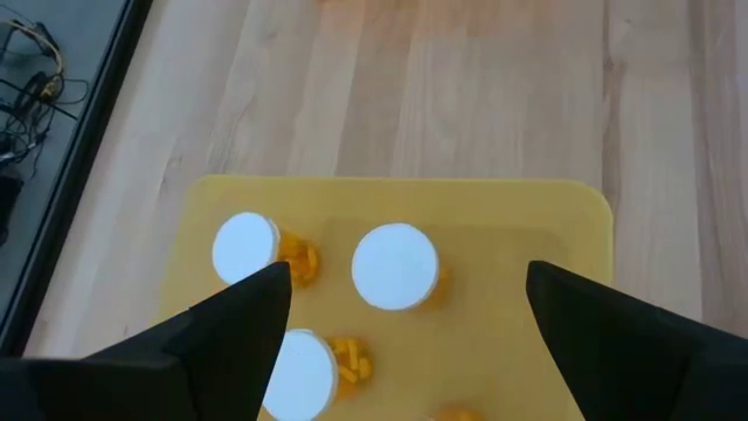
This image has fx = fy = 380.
how much to nudge the hand left or right for the yellow tray at column 514, row 235
7.7 centimetres right.
find the forward offset of the yellow tray at column 514, row 235 from the fingertips along the gripper's pointing direction
12.5 centimetres.
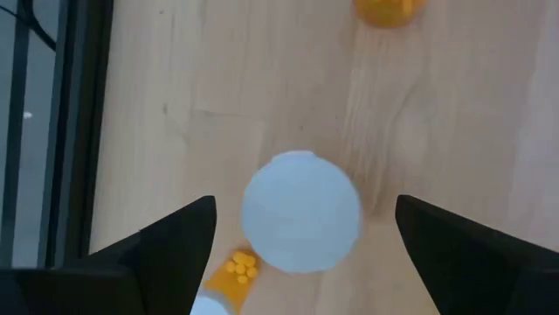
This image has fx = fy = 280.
how much to nudge the hand left or right for the white-capped pill bottle
0.3 centimetres left.
